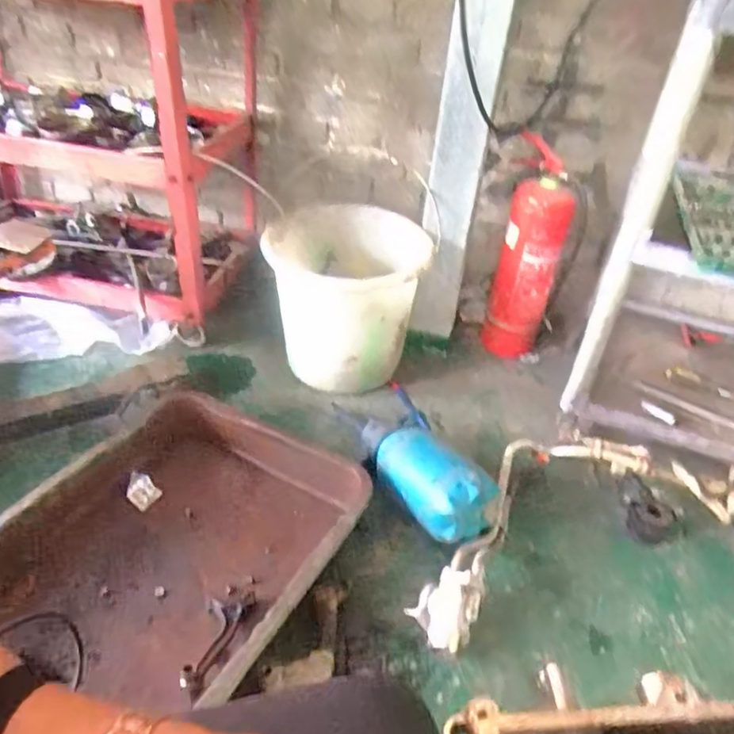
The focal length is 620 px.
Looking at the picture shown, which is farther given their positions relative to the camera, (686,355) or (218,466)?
(686,355)

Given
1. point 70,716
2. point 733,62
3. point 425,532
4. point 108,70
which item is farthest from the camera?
point 108,70

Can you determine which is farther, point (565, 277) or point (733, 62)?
point (565, 277)

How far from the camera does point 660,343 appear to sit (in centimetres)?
130.9

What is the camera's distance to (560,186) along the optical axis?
1.26 meters

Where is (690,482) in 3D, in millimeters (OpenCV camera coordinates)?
(545, 194, 1046)

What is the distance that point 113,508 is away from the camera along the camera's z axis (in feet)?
3.44

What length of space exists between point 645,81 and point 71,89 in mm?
1275

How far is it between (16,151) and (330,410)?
0.77m

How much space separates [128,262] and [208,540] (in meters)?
0.70

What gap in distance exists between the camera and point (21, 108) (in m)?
1.23

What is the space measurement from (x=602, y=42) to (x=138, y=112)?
3.116ft

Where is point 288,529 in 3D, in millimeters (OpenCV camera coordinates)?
(-134, 278, 1064)

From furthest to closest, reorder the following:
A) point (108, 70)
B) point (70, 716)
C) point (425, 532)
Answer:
point (108, 70)
point (425, 532)
point (70, 716)

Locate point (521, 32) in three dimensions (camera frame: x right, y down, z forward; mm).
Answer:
(294, -634, 1178)

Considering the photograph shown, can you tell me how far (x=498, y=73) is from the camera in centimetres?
123.4

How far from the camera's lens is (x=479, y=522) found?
3.232 ft

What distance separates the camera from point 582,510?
1.12 meters

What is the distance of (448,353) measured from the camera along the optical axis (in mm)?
1481

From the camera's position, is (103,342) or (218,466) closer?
(218,466)

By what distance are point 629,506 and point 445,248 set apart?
0.63 m

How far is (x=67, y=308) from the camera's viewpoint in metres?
1.34

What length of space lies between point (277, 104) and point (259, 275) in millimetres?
433
